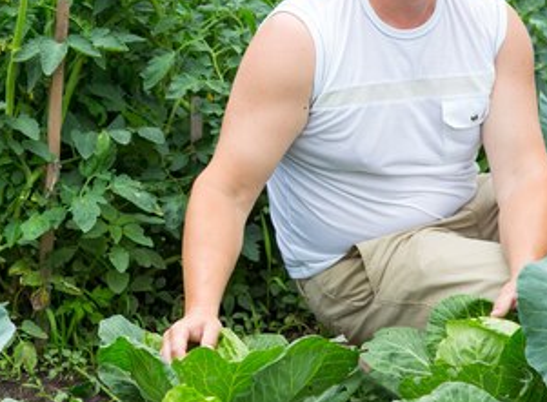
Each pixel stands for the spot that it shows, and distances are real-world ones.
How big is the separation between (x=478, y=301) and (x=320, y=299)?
0.59m

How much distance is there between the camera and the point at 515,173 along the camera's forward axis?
3.92m

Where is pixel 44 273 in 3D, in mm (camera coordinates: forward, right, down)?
(4112, -618, 197)

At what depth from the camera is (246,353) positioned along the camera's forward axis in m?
3.28

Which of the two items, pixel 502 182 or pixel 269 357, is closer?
pixel 269 357

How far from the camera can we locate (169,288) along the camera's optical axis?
4.50 m

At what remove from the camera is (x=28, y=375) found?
4.01 m

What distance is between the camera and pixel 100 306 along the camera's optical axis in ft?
13.9

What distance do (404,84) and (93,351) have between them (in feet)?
3.68

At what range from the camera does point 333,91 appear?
12.4ft

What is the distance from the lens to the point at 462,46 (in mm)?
3912

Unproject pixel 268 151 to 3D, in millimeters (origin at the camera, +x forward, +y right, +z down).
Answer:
(3719, -13, -119)

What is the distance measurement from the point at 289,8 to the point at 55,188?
0.83 m

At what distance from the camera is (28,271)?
407 centimetres

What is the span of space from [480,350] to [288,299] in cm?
111

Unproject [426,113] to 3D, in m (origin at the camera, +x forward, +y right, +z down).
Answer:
(3.89, 0.38, -0.22)

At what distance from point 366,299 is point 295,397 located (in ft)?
2.07

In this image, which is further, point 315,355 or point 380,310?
point 380,310

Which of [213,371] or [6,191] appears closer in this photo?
[213,371]

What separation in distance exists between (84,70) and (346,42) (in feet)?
2.84

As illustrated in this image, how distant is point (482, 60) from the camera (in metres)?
3.94
